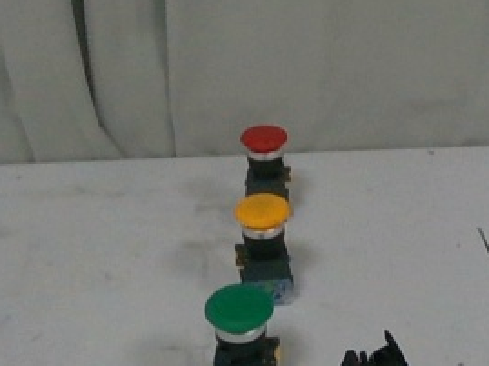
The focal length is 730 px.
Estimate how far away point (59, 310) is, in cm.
51.9
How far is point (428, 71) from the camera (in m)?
0.656
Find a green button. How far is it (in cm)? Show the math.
Position in the image: (237, 310)
Edges: (206, 309), (273, 309)
Span in the image = 273 - 206 = 67 px
True span ~ 3.7 cm
Distance from the camera = focal length * true span / span in the image = 730 * 3.7 / 67 = 40.3 cm
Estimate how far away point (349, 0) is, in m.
0.612
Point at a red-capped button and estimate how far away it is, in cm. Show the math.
Position in the image: (262, 139)
Edges: (240, 139), (286, 139)
Span in the image = 286 - 240 = 46 px
True span ~ 3.6 cm
Distance from the camera = focal length * true span / span in the image = 730 * 3.6 / 46 = 57.1 cm
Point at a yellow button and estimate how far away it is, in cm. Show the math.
Position in the image: (262, 212)
Edges: (235, 212), (289, 212)
Span in the image = 289 - 235 = 54 px
True span ~ 3.6 cm
Distance from the camera = focal length * true span / span in the image = 730 * 3.6 / 54 = 48.7 cm
